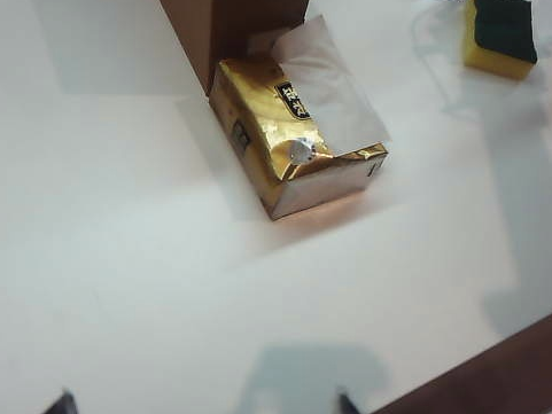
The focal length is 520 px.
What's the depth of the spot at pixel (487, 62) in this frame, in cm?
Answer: 57.4 centimetres
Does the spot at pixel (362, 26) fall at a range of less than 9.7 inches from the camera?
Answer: No
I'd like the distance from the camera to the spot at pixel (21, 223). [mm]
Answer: 396 millimetres
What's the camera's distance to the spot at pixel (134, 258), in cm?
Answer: 40.0 centimetres
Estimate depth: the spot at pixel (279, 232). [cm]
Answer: 43.5 centimetres
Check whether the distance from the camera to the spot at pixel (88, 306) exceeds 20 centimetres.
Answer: Yes
